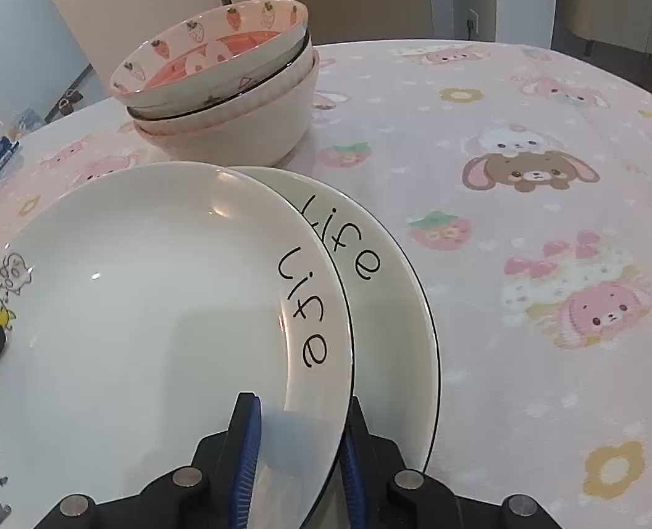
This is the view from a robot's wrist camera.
Between point (154,5) and point (362,7), the more distant from the lens is point (154,5).
Of point (517,338) and point (373,396), the camera is farther from point (517,338).
From where the picture was taken, point (363,16) is about 0.943 m away.
The vector from point (373,396) to point (363,16) has a length of 1.145 m.
The range from the camera to point (87,190) is 0.165 m.
